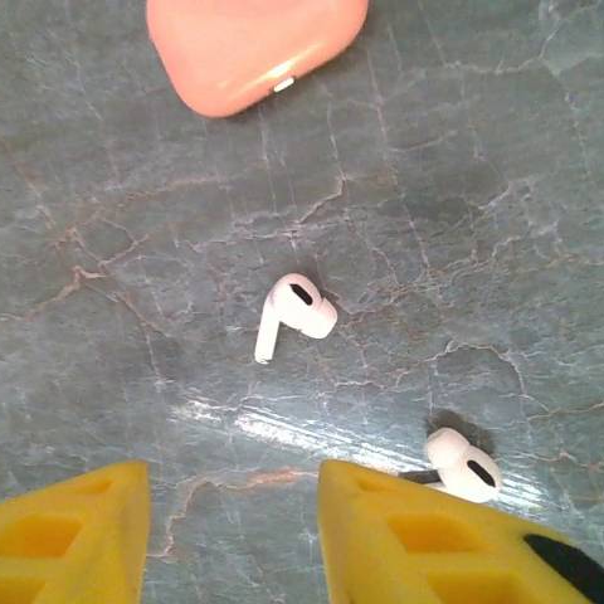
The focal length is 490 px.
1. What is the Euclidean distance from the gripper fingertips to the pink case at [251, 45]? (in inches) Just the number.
4.3
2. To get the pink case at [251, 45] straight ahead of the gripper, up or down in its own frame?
up
